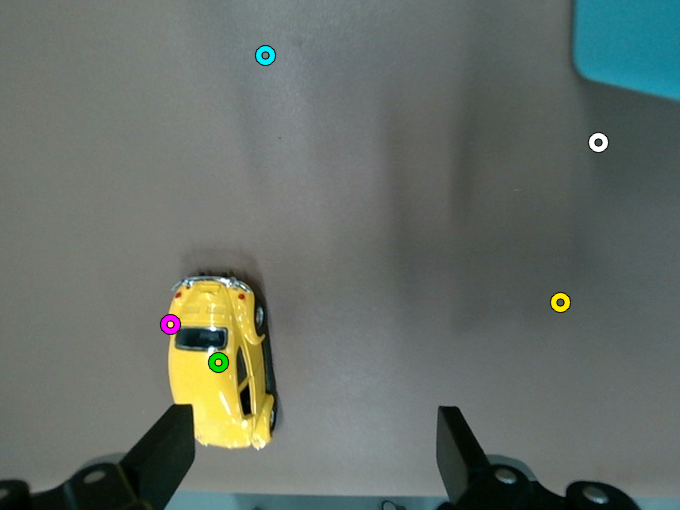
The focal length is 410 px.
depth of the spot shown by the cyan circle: 17.2 centimeters
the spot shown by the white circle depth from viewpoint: 17.1 centimeters
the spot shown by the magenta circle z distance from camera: 20.5 centimeters
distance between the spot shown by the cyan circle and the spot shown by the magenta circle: 13.4 centimeters
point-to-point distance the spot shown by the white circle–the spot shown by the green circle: 19.4 centimeters
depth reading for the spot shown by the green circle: 19.5 centimeters
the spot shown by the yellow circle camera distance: 20.1 centimeters
